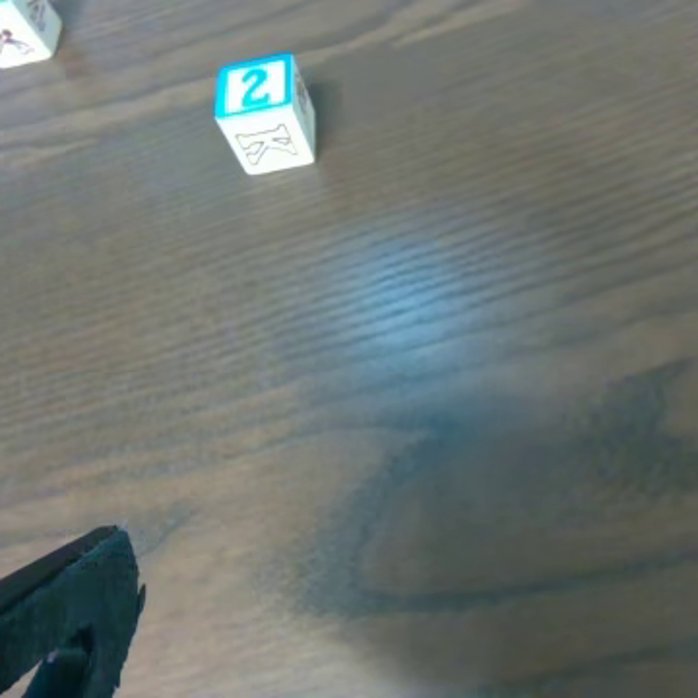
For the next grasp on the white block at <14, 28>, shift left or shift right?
left
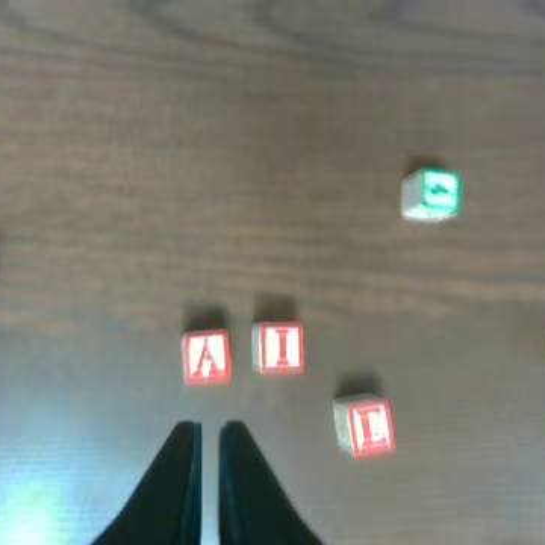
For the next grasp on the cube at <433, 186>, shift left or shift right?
right
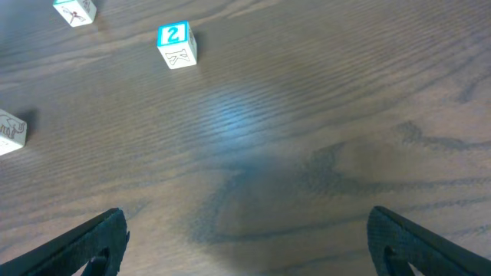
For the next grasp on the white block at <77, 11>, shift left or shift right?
left
